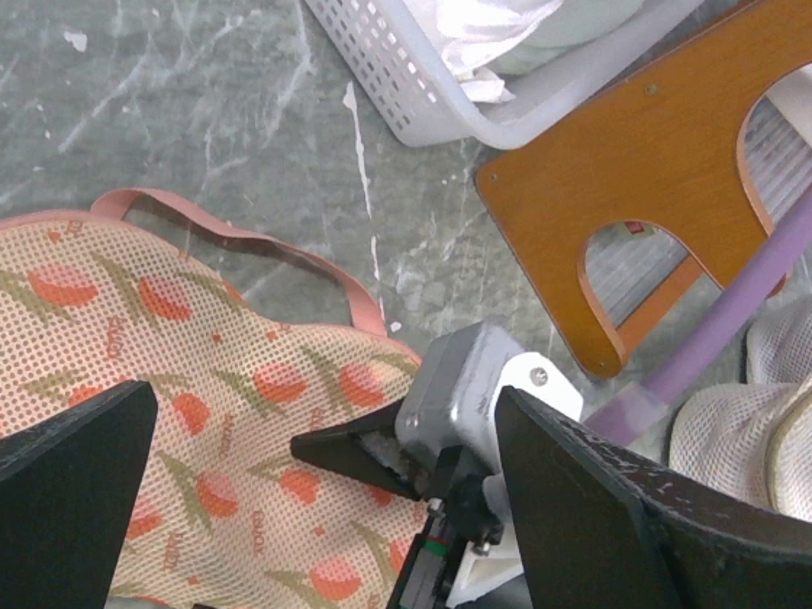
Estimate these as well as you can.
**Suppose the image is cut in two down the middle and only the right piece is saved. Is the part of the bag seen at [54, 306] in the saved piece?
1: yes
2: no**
2

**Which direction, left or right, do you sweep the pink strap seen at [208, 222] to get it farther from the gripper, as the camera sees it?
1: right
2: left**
2

